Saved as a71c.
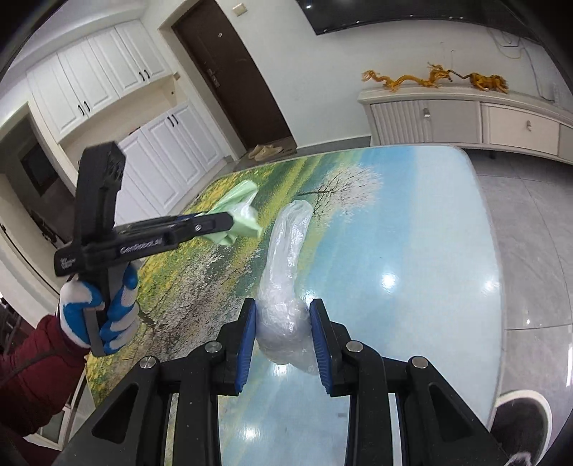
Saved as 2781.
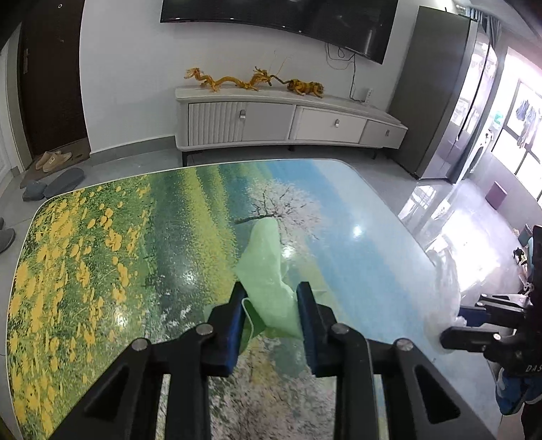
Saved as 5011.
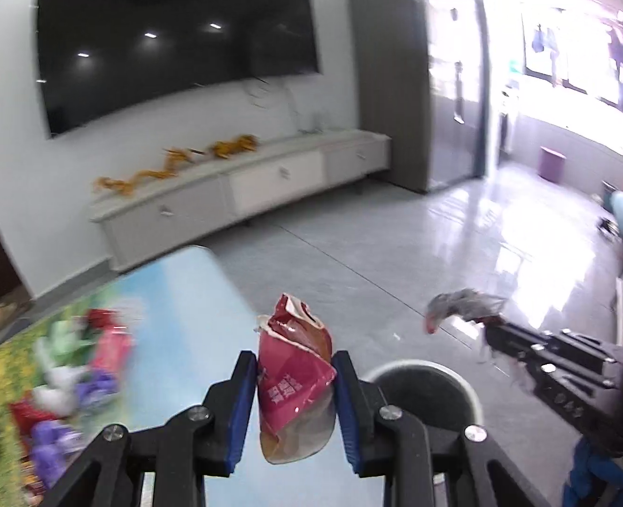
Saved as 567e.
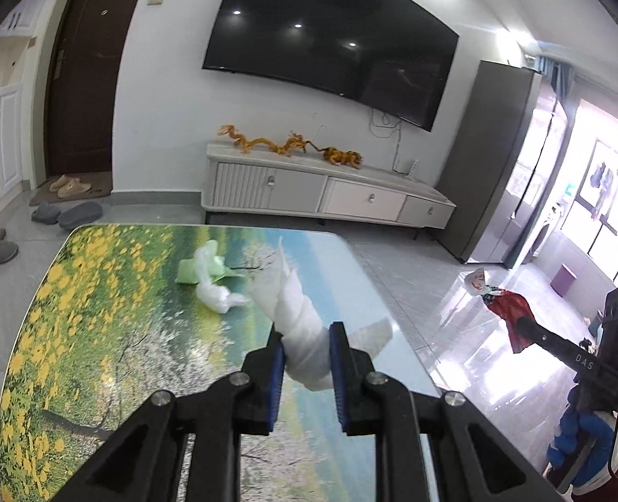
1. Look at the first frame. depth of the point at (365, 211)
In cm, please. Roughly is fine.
Judging by eye, the point at (365, 211) is 24 centimetres from the camera.
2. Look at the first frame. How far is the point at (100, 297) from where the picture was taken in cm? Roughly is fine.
The depth of the point at (100, 297) is 15 centimetres.
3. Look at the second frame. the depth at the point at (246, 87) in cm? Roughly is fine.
The z-distance from the camera to the point at (246, 87) is 106 centimetres.
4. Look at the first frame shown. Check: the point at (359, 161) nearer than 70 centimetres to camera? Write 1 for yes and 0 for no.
1
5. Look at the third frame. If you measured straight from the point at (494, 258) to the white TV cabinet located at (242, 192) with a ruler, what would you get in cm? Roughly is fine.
The actual distance between the point at (494, 258) and the white TV cabinet located at (242, 192) is close to 130 centimetres.
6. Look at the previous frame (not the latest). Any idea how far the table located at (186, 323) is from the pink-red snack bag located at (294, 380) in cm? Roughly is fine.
The actual distance between the table located at (186, 323) and the pink-red snack bag located at (294, 380) is close to 30 centimetres.
